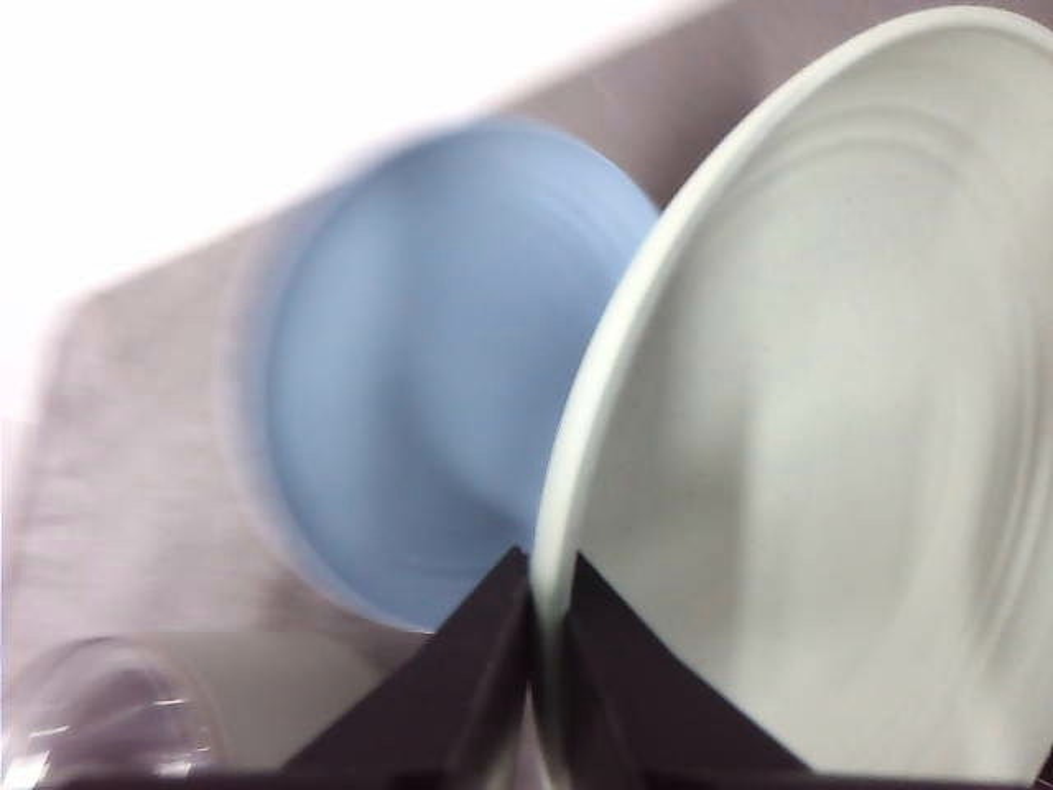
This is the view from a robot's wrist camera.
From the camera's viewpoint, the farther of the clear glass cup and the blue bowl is the clear glass cup.
